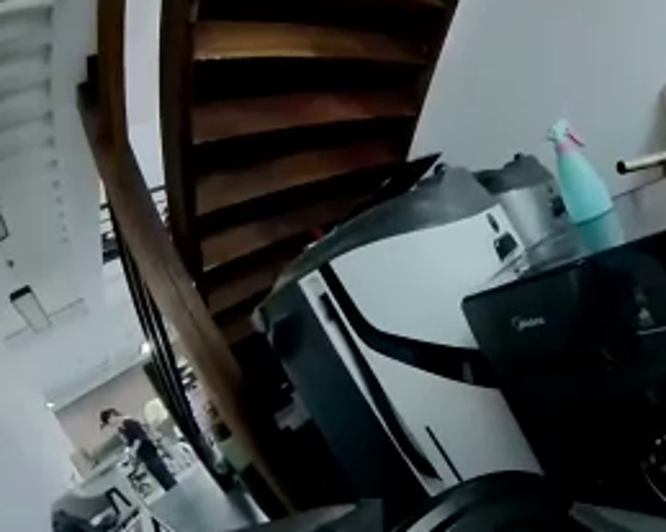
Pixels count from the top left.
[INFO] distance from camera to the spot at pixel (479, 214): 84.0 centimetres
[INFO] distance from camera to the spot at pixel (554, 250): 47.2 centimetres
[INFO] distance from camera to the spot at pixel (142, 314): 236.9 centimetres
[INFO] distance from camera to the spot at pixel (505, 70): 158.0 centimetres
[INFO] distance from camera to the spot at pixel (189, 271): 171.0 centimetres
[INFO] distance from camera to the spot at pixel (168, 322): 165.3 centimetres
